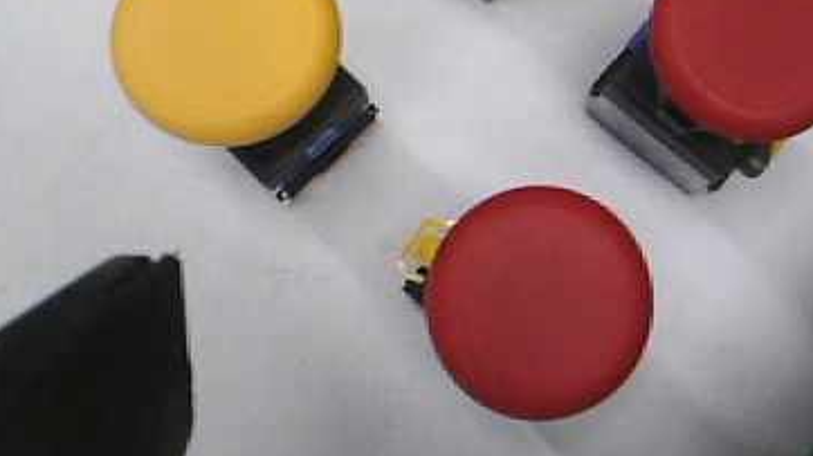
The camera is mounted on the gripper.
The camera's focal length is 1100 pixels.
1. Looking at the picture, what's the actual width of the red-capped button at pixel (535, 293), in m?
0.038
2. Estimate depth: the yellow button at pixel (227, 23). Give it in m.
0.191
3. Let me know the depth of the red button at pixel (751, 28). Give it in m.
0.202
